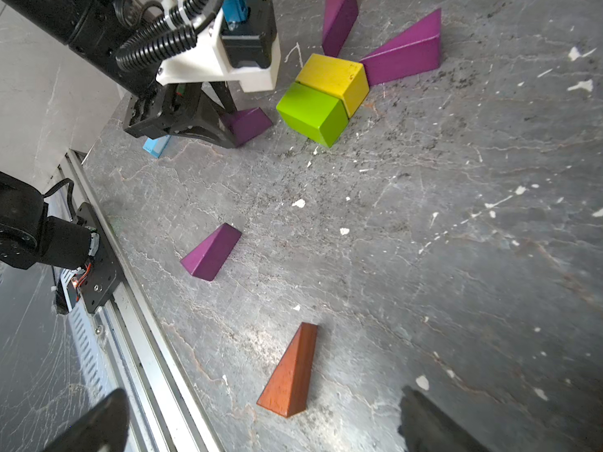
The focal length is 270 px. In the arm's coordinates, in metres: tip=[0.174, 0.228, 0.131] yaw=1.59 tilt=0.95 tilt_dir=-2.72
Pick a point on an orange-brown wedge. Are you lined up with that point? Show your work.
Orange-brown wedge: pixel (291, 372)
Spot straight below the gripper: (355, 383)
Offset right in the picture ≈ -0.036 m
Offset up in the picture ≈ 0.006 m
Picture right, in the arm's axes = (cos(yaw), sin(yaw)) = (cos(1.59), sin(1.59)) = (-0.019, 1.000)
Picture up, in the arm's axes = (-sin(yaw), cos(yaw)) = (-1.000, -0.019)
Move = offset right * picture right + offset up * picture up = -0.036 * (-0.019, 1.000) + 0.006 * (-1.000, -0.019) = (-0.005, -0.036) m
New position = tip + move = (0.174, 0.228) + (-0.005, -0.036) = (0.169, 0.192) m
Distance to move = sqrt((-0.005)^2 + (-0.036)^2) = 0.036 m
Lined up (within 0.02 m)? 0.036 >= 0.02, so no
